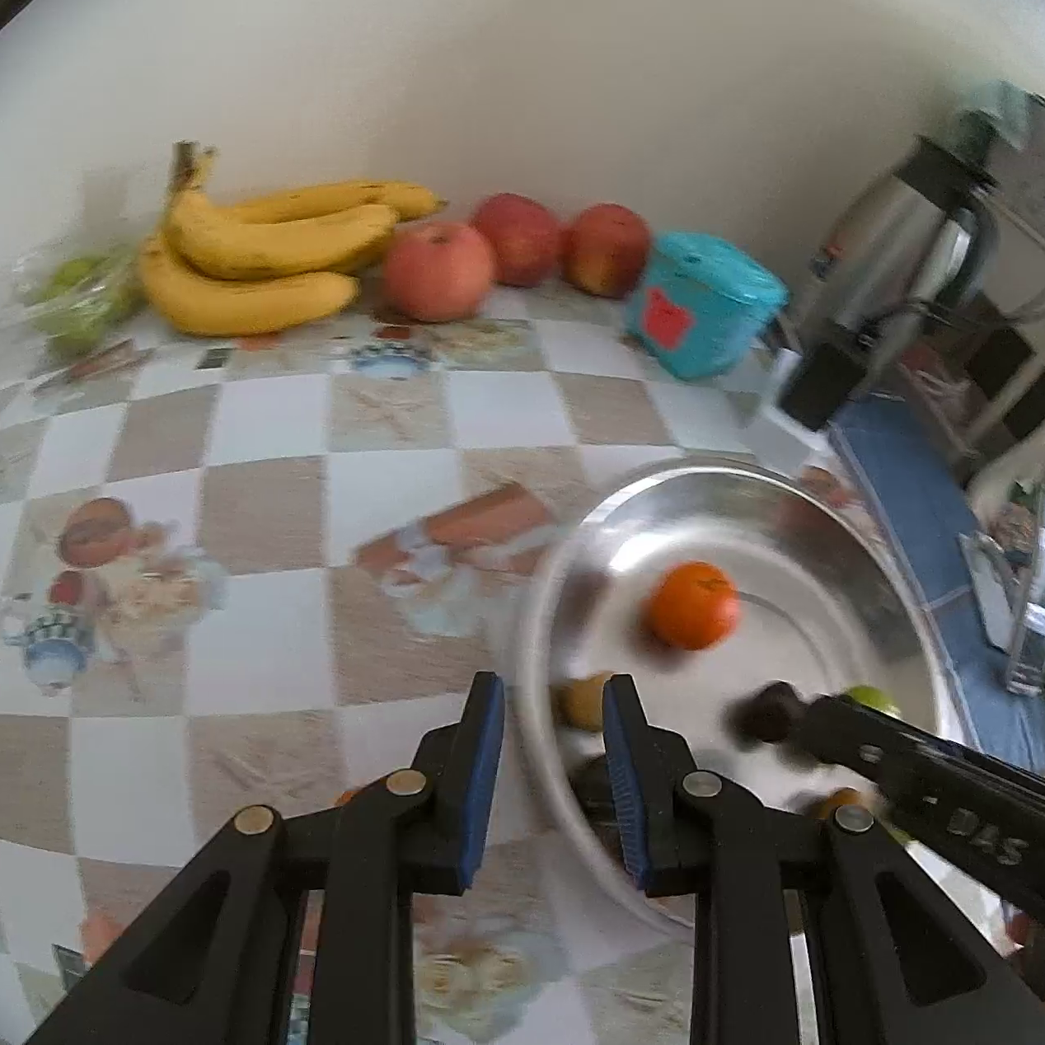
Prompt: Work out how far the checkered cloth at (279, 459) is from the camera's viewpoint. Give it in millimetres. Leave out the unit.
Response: 225

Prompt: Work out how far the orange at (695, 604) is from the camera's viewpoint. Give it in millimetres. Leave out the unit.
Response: 206

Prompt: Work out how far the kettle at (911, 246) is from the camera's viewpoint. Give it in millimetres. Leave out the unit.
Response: 289

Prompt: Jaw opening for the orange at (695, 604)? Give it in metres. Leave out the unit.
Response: 0.038

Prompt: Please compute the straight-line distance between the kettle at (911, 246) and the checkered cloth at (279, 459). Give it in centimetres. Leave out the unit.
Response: 49.8

